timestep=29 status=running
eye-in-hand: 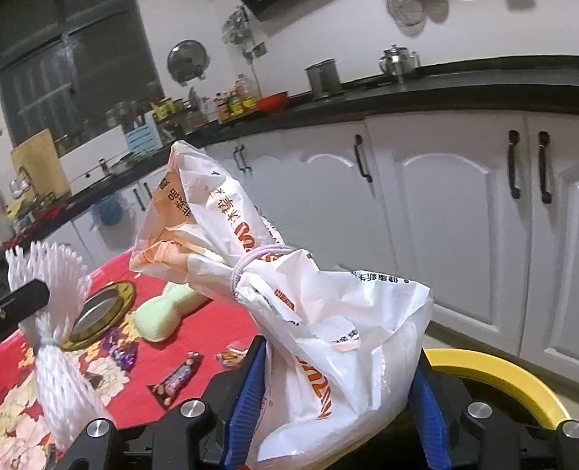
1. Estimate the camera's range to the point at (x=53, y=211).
About 56.0 inches.
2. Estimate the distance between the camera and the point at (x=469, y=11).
About 31.6 inches.
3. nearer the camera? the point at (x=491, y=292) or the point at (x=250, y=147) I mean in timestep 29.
The point at (x=491, y=292).
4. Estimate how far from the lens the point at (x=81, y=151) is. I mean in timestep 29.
About 73.8 inches.
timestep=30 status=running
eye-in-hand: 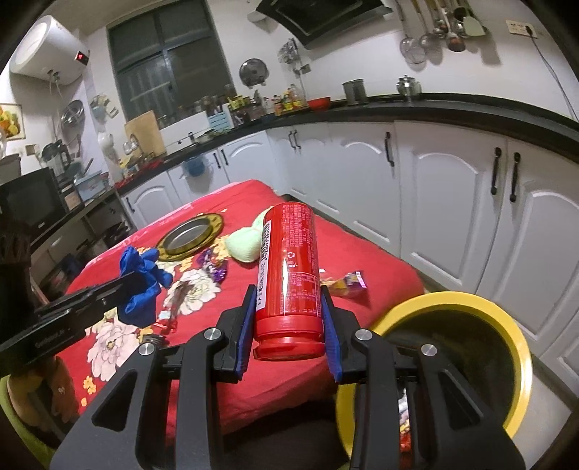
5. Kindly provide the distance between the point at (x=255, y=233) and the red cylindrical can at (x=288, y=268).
About 11.2 inches.
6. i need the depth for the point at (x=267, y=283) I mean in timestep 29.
About 4.4 inches.
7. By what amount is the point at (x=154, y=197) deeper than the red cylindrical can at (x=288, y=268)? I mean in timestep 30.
About 52.9 inches.
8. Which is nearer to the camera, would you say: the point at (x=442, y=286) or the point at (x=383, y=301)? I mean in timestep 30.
The point at (x=383, y=301).
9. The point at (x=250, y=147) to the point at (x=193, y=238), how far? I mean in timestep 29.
About 49.3 inches.
